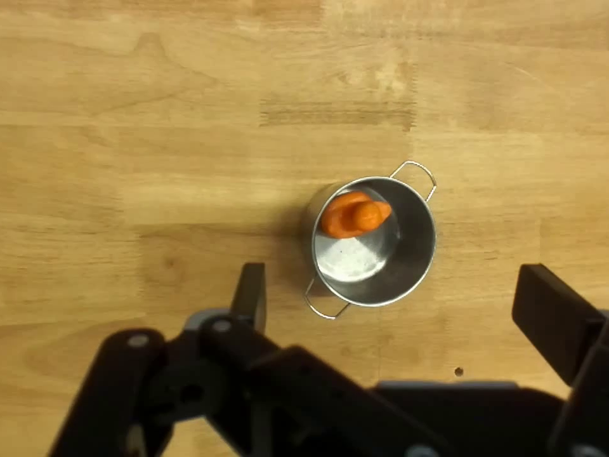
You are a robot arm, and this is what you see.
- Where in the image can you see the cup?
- x=412, y=254
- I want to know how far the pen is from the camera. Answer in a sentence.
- No pen in view, so I can't say.
